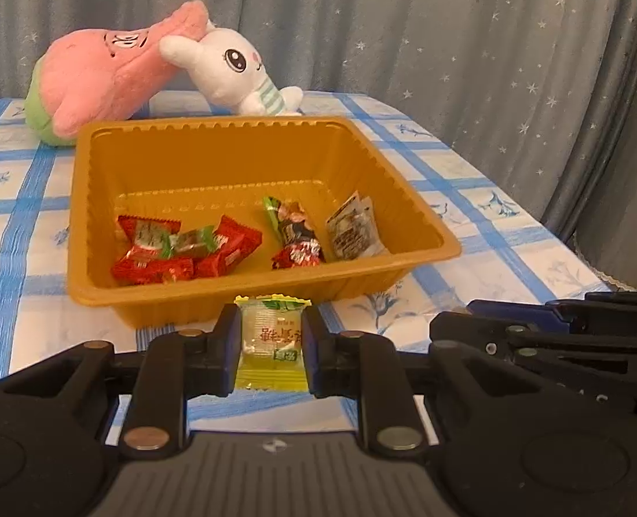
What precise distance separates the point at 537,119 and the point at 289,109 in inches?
32.86

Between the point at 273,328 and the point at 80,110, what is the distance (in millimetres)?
341

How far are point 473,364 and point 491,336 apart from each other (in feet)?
0.305

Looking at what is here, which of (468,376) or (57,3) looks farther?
(57,3)

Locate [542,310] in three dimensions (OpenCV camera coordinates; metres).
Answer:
(0.107, 0.027, 0.186)

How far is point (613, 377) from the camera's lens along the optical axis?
0.351ft

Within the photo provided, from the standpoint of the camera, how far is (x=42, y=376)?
74mm

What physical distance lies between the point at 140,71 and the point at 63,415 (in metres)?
0.447

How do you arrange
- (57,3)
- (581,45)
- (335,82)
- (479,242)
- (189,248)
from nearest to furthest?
1. (189,248)
2. (479,242)
3. (57,3)
4. (335,82)
5. (581,45)

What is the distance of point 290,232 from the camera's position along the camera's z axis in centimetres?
34.8

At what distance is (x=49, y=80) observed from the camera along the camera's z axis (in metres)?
0.365

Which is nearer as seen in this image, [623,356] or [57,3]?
[623,356]

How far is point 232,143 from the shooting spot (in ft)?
1.277

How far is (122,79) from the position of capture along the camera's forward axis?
405mm

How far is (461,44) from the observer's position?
30.91 inches

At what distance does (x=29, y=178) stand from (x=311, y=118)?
0.300 metres

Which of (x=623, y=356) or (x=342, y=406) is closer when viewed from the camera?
(x=623, y=356)

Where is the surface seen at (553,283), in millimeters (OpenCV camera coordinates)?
(246, 31, 403)

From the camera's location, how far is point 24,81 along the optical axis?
53.9cm

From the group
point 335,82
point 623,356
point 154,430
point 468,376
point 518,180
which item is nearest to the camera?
point 154,430

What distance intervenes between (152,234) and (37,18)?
51.3 centimetres

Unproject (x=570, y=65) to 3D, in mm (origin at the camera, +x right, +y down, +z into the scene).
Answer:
(691, -485, 926)

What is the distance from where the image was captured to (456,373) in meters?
0.086
